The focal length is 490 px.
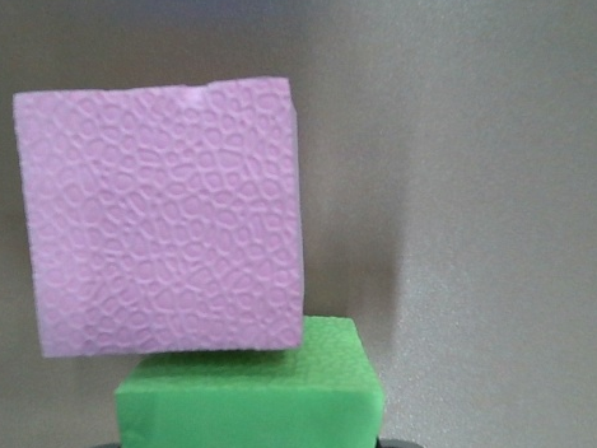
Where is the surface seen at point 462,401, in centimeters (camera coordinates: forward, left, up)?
(17.7, -5.9, -6.4)

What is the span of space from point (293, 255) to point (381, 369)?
0.290 feet

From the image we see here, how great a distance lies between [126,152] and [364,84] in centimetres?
9.1

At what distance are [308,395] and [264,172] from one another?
0.050 meters

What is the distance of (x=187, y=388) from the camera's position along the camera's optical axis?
0.106 m

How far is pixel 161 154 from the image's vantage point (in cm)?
10.4

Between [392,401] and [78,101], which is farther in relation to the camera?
[392,401]

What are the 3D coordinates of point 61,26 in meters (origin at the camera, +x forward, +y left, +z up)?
(0.164, 0.079, 0.067)

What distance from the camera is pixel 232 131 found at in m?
0.103

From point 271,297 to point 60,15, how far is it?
12.6 cm

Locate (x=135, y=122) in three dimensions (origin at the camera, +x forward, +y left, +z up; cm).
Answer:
(10.3, 3.4, 2.1)

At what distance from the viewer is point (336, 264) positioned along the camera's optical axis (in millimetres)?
172

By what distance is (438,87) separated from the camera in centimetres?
16.6

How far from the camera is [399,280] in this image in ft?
0.566

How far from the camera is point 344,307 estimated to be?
174mm

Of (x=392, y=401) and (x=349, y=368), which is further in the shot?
(x=392, y=401)

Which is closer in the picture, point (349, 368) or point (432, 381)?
point (349, 368)

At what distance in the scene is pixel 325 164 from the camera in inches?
6.63

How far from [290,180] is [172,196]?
0.025m

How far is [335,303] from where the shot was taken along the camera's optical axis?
0.173 meters

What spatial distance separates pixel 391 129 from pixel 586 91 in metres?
0.066
